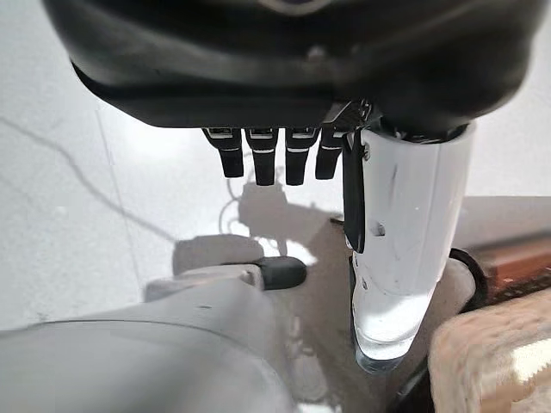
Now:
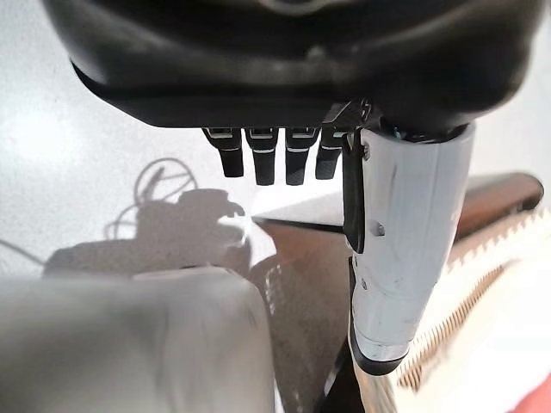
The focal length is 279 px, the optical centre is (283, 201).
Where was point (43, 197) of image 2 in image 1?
[165, 190]
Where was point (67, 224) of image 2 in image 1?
[181, 213]
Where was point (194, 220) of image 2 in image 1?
[279, 217]
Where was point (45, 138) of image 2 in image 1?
[168, 142]
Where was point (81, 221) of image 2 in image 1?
[191, 211]
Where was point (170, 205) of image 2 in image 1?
[260, 202]
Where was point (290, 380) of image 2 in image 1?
[361, 380]
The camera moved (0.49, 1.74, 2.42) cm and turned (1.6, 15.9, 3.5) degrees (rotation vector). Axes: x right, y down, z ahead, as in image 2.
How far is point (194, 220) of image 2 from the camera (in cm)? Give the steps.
Same point in image 1: (279, 217)
Lens distortion: small
Without the rotation = (279, 217) rotated by (-1.6, -15.9, -3.5) degrees = (200, 228)
Shift in y = 228 - 220 = 8 px, too small to triangulate
Estimated depth ≈ 49.5 cm
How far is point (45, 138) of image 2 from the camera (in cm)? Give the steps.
Same point in image 1: (168, 142)
Lens distortion: small
Without the rotation = (168, 142) rotated by (-1.6, -15.9, -3.5) degrees = (60, 151)
Shift in x = 60 - 45 = 15 px
Pixels from centre = 60 - 283 = -223 px
Depth = (focal length × move right - pixels from centre × move ahead) / shift = (279 × 0.49 - (-223) × 2.42) / 15 = (136.71 - (-539.66)) / 15 = 676.37 / 15 = 45.1 cm
